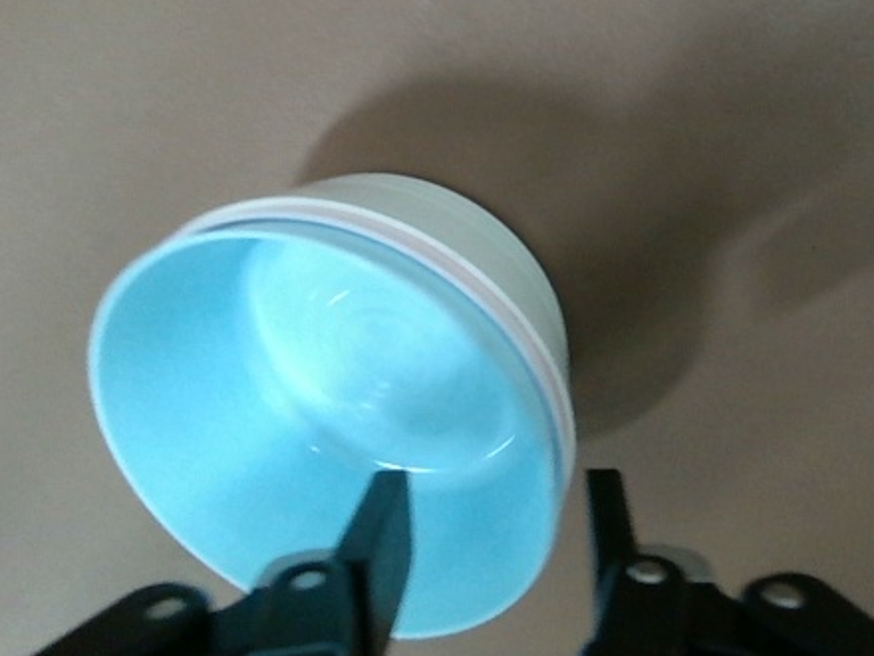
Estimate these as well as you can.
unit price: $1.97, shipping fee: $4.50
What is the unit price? The unit price is $1.97.
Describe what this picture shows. A black two-fingered gripper is at a light blue cup or bowl nested with paler ones on a plain brownish surface.
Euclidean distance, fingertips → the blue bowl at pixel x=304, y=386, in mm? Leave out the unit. 73
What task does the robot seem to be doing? Handling stacked cups or bowls
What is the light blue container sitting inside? It is nested inside a paler, whitish container.
